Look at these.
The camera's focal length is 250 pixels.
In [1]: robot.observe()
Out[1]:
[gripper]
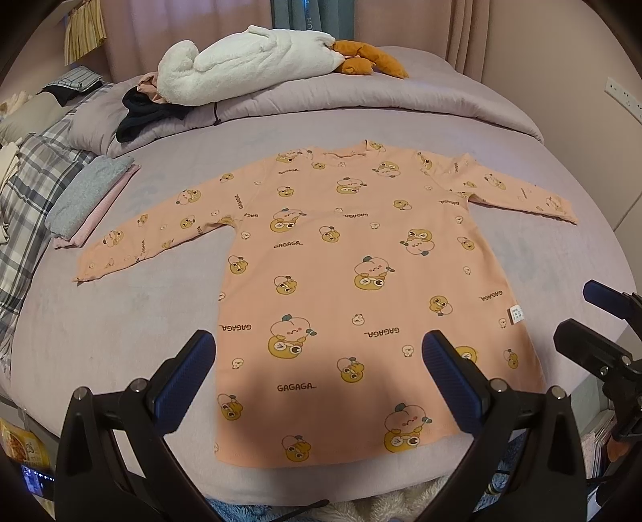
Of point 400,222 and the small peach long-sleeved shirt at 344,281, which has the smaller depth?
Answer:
small peach long-sleeved shirt at 344,281
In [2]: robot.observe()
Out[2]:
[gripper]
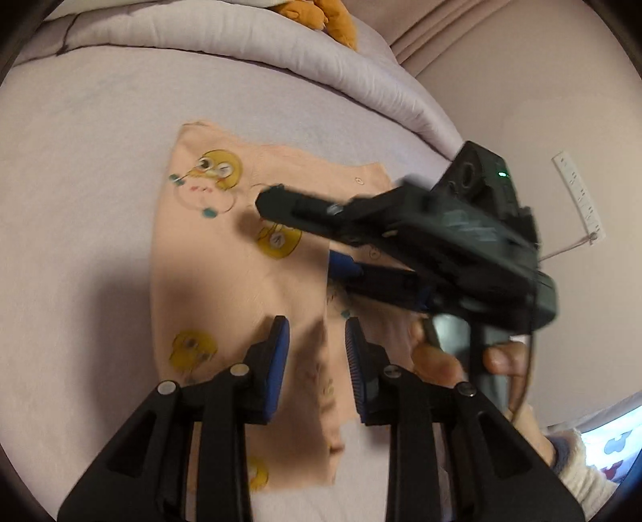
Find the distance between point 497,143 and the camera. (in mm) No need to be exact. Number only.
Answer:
836
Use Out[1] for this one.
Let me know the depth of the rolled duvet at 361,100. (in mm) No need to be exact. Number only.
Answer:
498
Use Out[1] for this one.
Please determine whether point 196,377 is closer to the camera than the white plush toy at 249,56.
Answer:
Yep
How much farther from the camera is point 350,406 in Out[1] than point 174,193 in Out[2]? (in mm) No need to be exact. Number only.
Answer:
59
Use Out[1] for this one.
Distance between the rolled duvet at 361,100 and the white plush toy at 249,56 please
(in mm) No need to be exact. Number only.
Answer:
286
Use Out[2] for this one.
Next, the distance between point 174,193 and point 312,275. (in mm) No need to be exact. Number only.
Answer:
93
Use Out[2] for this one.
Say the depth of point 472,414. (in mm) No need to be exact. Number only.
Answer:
54
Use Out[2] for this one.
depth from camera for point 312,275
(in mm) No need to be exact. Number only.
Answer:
139
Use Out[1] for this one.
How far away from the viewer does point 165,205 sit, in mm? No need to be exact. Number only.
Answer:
337
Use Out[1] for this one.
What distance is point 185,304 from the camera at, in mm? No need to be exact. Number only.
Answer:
240
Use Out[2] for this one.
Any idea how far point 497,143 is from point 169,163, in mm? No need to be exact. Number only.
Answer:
1254
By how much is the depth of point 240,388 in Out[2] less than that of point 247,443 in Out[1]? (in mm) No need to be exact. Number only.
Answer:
92
